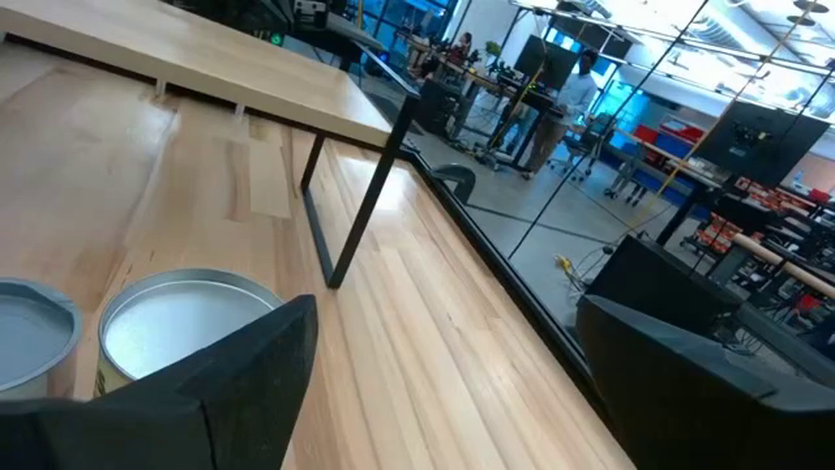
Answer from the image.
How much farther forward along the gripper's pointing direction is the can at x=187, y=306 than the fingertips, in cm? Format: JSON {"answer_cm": 5.6}
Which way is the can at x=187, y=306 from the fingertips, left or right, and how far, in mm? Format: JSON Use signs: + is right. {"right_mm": -103}
